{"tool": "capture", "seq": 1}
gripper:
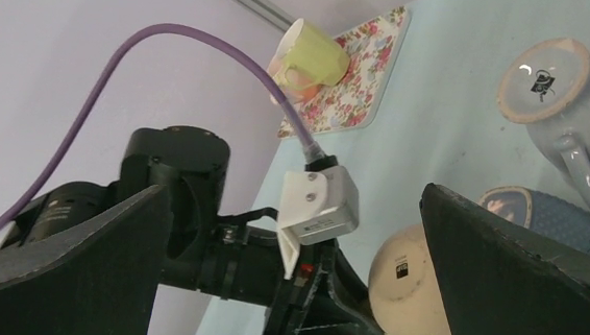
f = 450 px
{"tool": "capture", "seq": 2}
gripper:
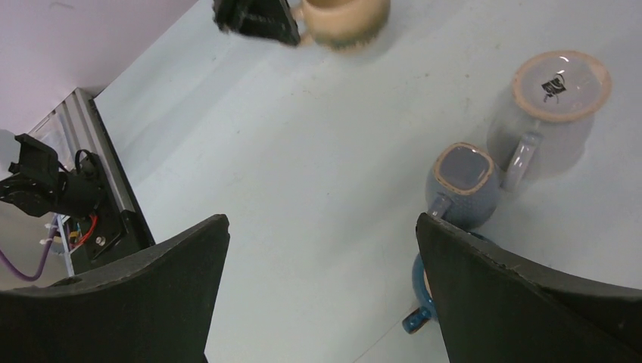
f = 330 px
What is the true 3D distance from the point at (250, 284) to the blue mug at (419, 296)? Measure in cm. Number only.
20.9
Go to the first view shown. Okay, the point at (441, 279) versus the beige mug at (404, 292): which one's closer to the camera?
point at (441, 279)
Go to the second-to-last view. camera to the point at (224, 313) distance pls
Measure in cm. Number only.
76.7
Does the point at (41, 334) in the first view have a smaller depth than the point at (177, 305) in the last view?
Yes.
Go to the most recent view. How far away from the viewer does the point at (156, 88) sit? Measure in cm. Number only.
59.1
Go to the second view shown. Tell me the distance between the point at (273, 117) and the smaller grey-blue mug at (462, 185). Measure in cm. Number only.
29.3
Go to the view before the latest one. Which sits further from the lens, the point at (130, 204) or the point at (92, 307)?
point at (130, 204)
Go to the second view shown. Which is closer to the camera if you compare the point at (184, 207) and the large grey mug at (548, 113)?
large grey mug at (548, 113)
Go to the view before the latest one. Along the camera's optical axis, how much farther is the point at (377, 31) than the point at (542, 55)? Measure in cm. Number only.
43.8
